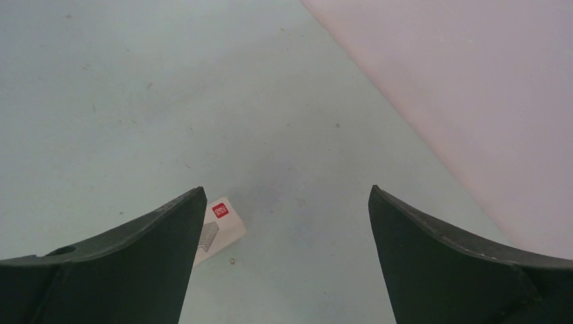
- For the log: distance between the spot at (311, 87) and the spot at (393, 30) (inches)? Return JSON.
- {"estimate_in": 4.0}
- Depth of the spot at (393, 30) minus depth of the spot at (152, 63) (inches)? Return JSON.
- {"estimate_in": 2.5}
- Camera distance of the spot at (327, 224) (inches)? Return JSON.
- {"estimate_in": 9.5}
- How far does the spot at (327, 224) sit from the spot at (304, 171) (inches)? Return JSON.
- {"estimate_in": 1.9}
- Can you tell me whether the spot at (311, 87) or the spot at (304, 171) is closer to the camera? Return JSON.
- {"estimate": "spot at (304, 171)"}
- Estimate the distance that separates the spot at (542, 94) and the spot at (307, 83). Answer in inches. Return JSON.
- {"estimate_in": 8.0}
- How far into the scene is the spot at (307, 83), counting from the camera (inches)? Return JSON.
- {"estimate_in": 11.5}
